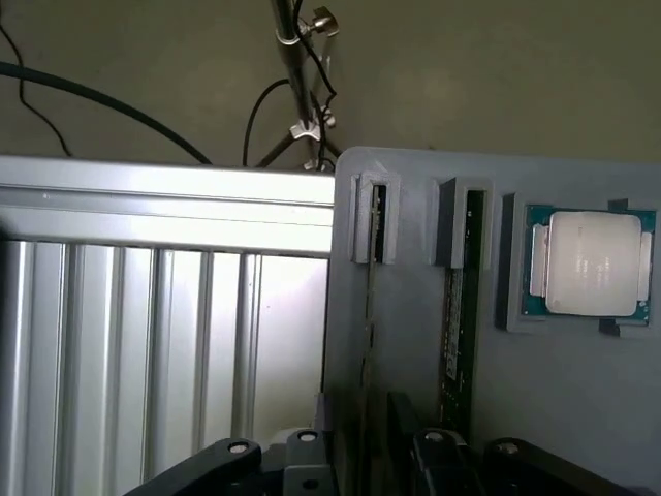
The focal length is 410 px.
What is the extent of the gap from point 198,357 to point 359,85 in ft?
3.18

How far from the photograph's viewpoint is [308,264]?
0.18 meters

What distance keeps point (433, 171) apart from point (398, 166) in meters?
0.01

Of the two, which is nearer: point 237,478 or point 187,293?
point 237,478

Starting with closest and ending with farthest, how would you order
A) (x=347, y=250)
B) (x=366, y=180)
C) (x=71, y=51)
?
(x=366, y=180) → (x=347, y=250) → (x=71, y=51)

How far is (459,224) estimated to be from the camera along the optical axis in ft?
0.51

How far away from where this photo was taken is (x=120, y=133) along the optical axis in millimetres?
1013

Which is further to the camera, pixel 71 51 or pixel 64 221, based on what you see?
pixel 71 51

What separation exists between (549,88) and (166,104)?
0.97 meters

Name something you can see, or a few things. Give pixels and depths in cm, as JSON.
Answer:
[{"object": "processor", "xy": [592, 261], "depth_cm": 16.3}, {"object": "grey holder", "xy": [414, 330], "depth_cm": 17.7}, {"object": "ram", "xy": [369, 311], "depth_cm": 17.4}]

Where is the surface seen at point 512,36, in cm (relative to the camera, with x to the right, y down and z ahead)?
(46.7, -55.1, 102.6)

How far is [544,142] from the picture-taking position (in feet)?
3.37

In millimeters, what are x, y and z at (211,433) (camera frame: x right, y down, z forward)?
(-54, 82, 183)

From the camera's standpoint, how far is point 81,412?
0.595ft

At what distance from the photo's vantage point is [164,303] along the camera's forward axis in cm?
18.2

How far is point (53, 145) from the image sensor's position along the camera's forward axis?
1.01m

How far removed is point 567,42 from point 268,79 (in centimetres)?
77.0

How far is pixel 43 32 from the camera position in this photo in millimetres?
1010
